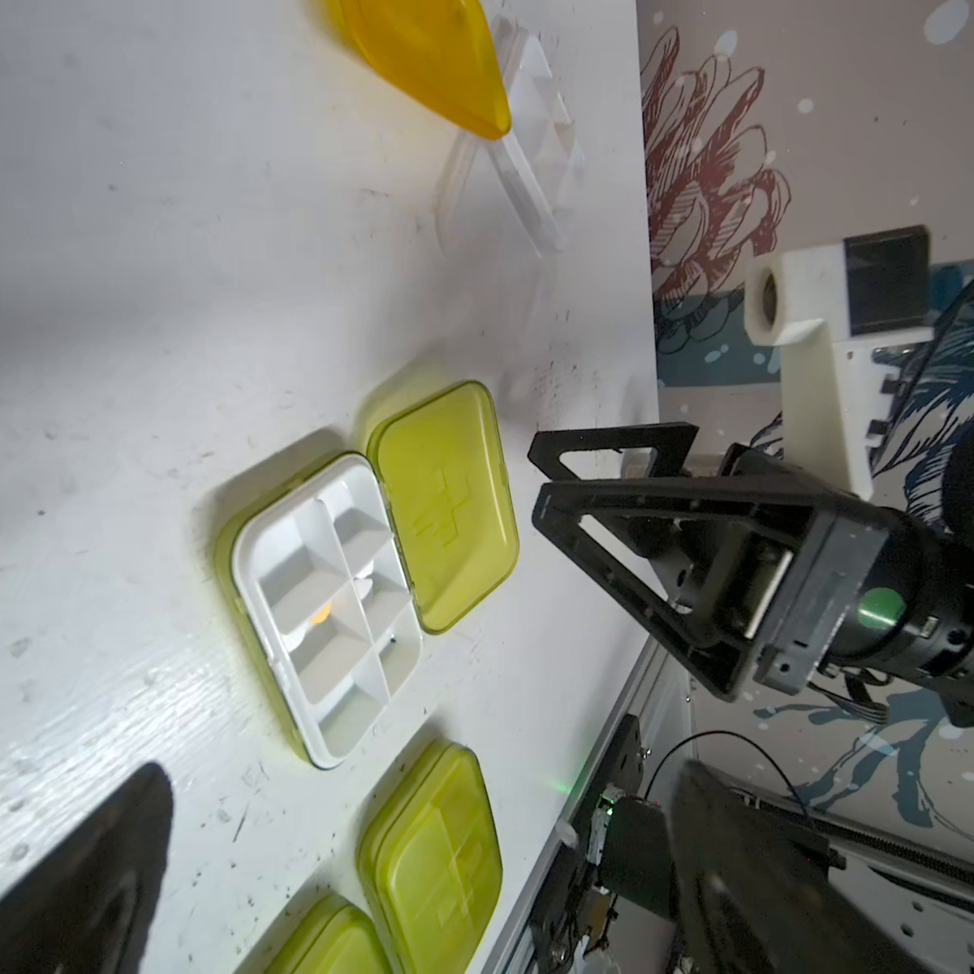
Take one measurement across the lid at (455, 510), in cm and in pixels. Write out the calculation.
Actual span ~ 10.2 cm
Edge pixels: (422, 402), (483, 598)
Span in pixels = sqrt((483 - 422)**2 + (598 - 402)**2) = 205 px
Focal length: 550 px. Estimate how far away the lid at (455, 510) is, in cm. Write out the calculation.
Depth = focal length * actual span / span in pixels = 550 * 10.2 / 205 = 27.4 cm
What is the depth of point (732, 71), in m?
0.467
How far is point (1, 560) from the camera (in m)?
0.130
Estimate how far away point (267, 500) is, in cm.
19.1
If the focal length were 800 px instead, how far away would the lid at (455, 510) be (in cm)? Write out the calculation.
Depth = focal length * actual span / span in pixels = 800 * 10.2 / 205 = 39.8 cm
